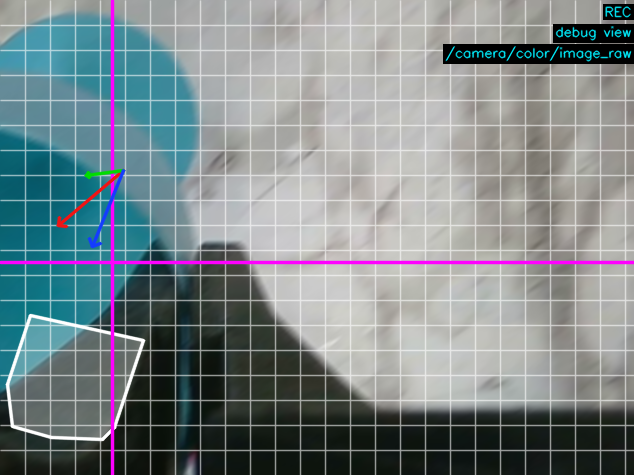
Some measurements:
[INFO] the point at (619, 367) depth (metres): 0.385
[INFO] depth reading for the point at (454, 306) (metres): 0.372
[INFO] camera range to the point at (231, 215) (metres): 0.354
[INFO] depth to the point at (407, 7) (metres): 0.346
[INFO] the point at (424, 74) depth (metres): 0.352
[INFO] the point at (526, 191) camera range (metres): 0.366
